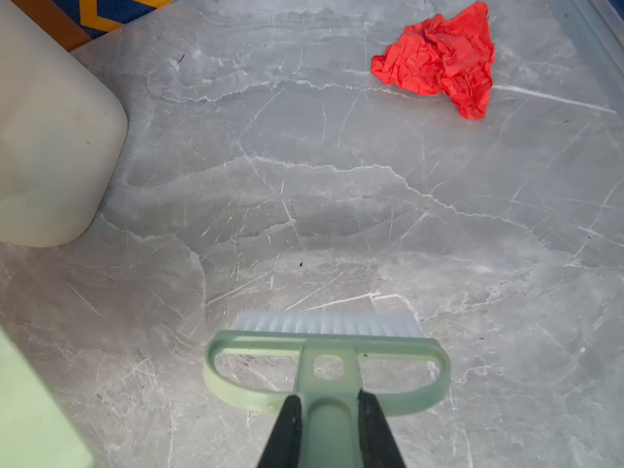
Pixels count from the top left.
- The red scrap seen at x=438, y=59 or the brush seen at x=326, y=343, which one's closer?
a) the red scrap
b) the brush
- b)
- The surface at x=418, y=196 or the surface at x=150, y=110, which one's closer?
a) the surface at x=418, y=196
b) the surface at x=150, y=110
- a)
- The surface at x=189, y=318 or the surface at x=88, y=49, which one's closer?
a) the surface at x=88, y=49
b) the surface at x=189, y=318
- b)
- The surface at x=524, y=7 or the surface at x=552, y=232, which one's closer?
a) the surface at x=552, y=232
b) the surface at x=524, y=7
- a)
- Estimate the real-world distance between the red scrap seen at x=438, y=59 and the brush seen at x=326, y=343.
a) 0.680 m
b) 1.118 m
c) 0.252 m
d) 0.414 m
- c)
